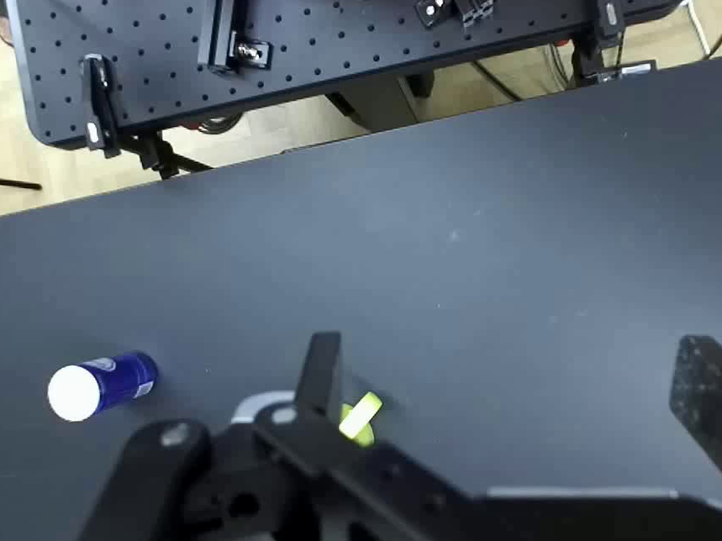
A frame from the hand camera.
### How far into the scene is point 152,526, counting from the camera in millimetres? Reply in plain English.
I'd say 87 millimetres.

### Point 567,276 and point 506,63: distance in millimetres? Reply in plain English.
Around 887 millimetres, point to point.

### Could you check which is nearer to the camera, point 331,118 or point 511,158? Reply in plain English.
Point 511,158 is the nearer one.

### Quick one: depth of point 480,54 in millimetres? Reply in plain English.
Looks like 609 millimetres.

### Can you see whether point 506,63 or point 627,457 is farther from the camera? Reply in plain English.
Probably point 506,63.

### Give the depth of point 567,276 relative to the camera. Use millimetres. Reply in plain English.
The depth is 606 millimetres.

### how far apart point 480,54 and point 331,118
Use millimetres. Reply in plain English.
Best guess: 880 millimetres.

